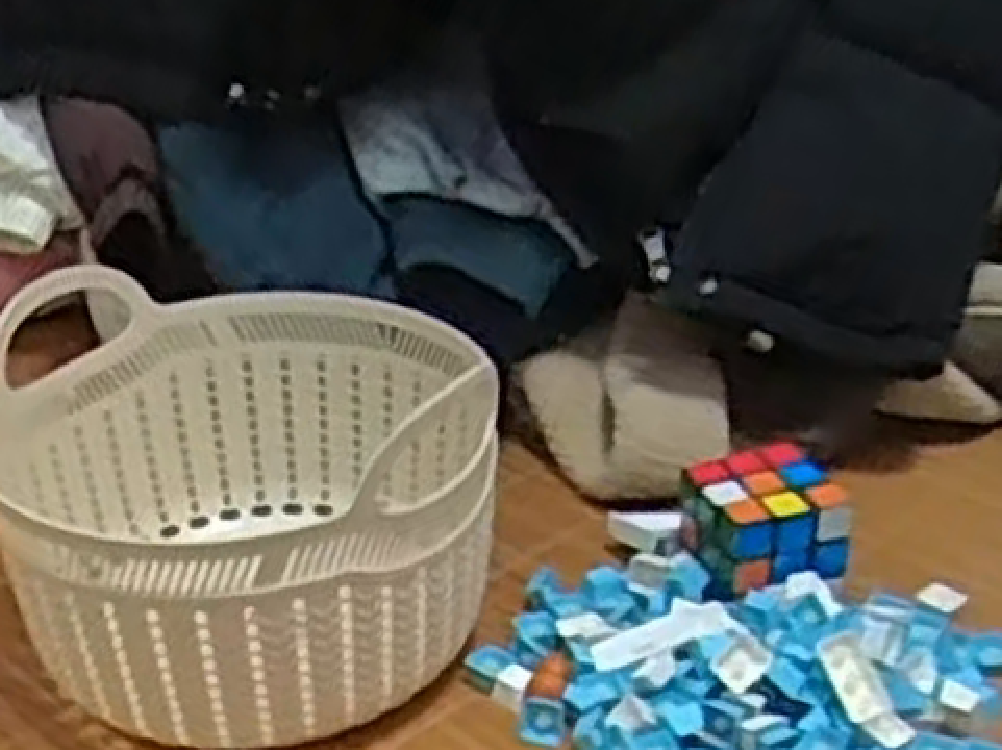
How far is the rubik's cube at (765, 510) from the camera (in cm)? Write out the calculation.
Endpoints: (680, 519), (852, 519)
Actual span ≈ 8.1 cm
Span in the image = 852 - 680 = 172 px
Focal length ≈ 1550 px
Distance = focal length × actual span / span in the image = 1550 × 8.1 / 172 = 73.0 cm
